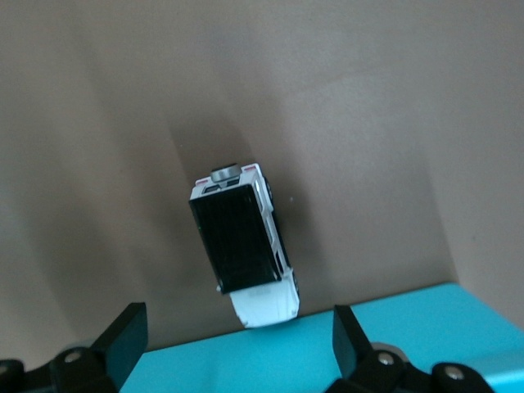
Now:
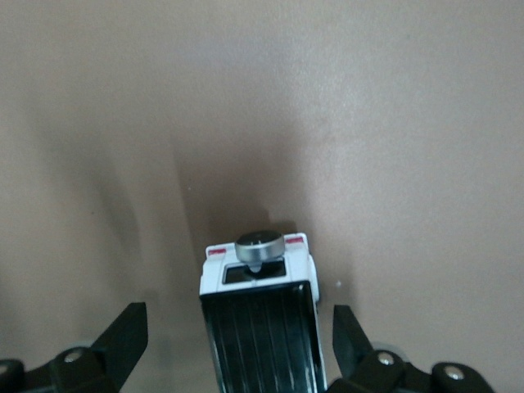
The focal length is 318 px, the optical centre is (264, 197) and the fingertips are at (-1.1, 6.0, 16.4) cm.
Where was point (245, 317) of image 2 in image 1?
[216, 211]
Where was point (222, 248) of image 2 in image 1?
[205, 180]
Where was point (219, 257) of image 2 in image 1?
[202, 184]
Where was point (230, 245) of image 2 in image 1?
[212, 177]
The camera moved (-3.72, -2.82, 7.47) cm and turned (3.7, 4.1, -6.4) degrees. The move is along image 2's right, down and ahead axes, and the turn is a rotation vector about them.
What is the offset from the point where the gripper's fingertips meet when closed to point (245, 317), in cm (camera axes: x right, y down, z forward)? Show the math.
Same point in image 1: (216, 211)
Lens distortion: small
Corrected for the turn = (216, 211) rotated by (-3.7, -4.1, 6.4) degrees = (190, 225)
Parallax in y = 225 - 317 = -92 px
Pixels from centre = 225 - 197 = 28 px
Depth = (focal length · move down - pixels from centre · move ahead) / parallax = (318 · (-2.82) - 28 · 7.47) / (-92) = (-896.76 - 209.16) / (-92) = -1105.92 / (-92) = 12.0 cm
Right of the camera = (x - centre x) · depth / focal length = (245 - 264) · 12.0 / 318 = -0.7 cm
Down from the camera = (y - centre y) · depth / focal length = (317 - 197) · 12.0 / 318 = 4.5 cm
Offset = (right, down, depth) - fingertips = (-0.7, 4.5, 12.0) - (-1.1, 6.0, 16.4) = (0.4, -1.5, -4.4) cm
Is that point where the fingertips would close? no
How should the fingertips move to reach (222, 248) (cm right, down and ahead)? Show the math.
Same point in image 1: (205, 180)
Lens distortion: small
Corrected for the turn = (205, 180) rotated by (-3.7, -4.1, 6.4) degrees = (182, 193)
Parallax in y = 193 - 248 = -55 px
Pixels from centre = 193 - 197 = -4 px
Depth = (focal length · move down - pixels from centre · move ahead) / parallax = (318 · (-2.82) - (-4) · 7.47) / (-55) = (-896.76 - (-29.88)) / (-55) = -866.88 / (-55) = 15.8 cm
Right of the camera = (x - centre x) · depth / focal length = (222 - 264) · 15.8 / 318 = -2.1 cm
Down from the camera = (y - centre y) · depth / focal length = (248 - 197) · 15.8 / 318 = 2.5 cm
Offset = (right, down, depth) - fingertips = (-2.1, 2.5, 15.8) - (-1.1, 6.0, 16.4) = (-1.0, -3.5, -0.6) cm
Is that point where the fingertips would close? no
